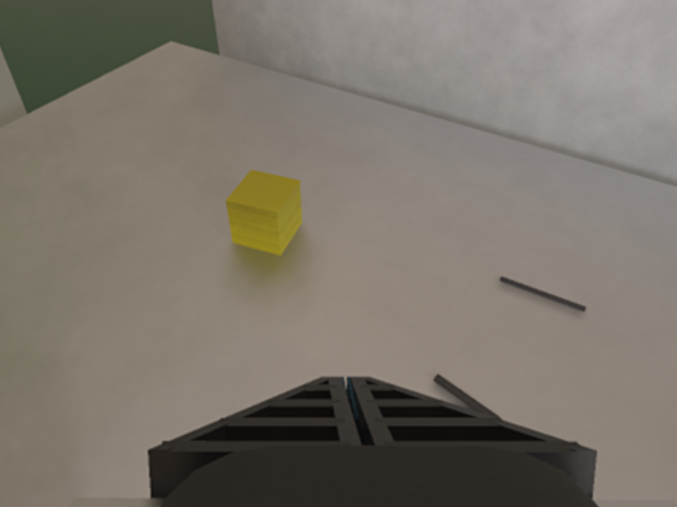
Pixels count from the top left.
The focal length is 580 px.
side shift to align with the cube at (264, 211)	Left: 39 millimeters.
gap fingertips the driver bit at (543, 294)	326 millimeters.
range to the spot at (381, 208) from gripper tips	378 millimeters.
the cube at (264, 211) forward distance from tips along the tool axis	308 millimeters.
